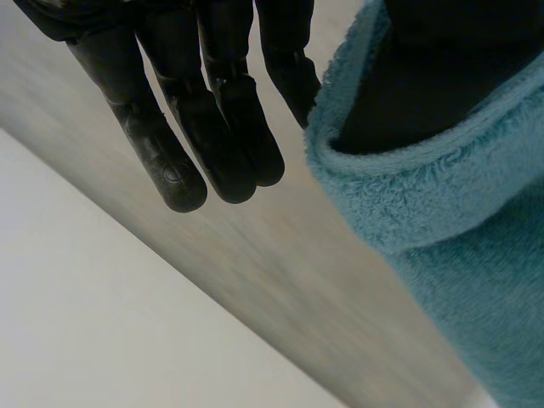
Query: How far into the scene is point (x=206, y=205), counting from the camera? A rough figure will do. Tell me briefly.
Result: Depth: 584 millimeters.
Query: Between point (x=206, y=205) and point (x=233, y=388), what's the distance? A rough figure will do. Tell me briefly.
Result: I'd say 312 millimeters.
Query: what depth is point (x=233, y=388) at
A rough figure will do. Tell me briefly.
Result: Roughly 553 millimeters.
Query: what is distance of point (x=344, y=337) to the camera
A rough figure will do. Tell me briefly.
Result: Roughly 546 millimeters.
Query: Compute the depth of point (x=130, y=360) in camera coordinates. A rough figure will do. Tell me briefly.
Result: Around 577 millimeters.
